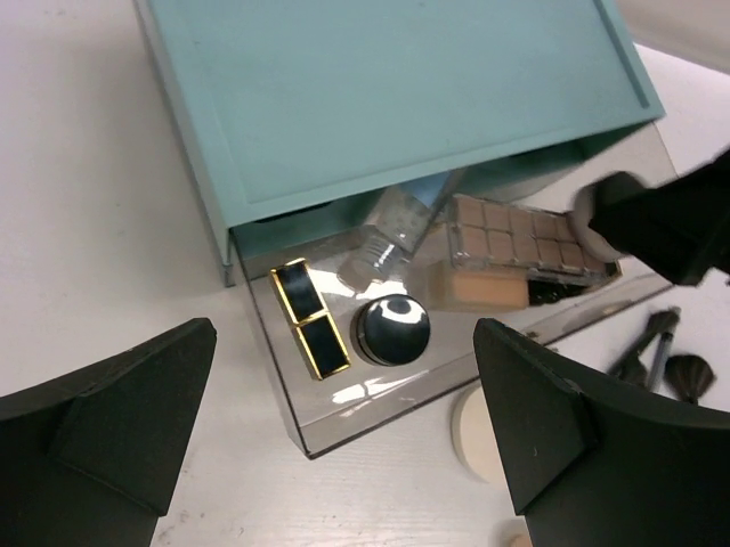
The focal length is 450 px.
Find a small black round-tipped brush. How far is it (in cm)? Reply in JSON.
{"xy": [688, 373], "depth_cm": 47.6}
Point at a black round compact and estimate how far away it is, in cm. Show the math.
Position in the image: (391, 327)
Opposite edges: (353, 329), (429, 329)
Size in pixels = 429 − 353 = 76 px
Actual size ≈ 4.8 cm
Distance from the camera = focal length × actual size ÷ size in pixels = 450 × 4.8 ÷ 76 = 28.4 cm
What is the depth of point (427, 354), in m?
0.406
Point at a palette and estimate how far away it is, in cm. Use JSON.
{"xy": [493, 234], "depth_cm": 30.3}
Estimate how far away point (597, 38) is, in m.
0.328
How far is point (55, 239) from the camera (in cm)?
33.8
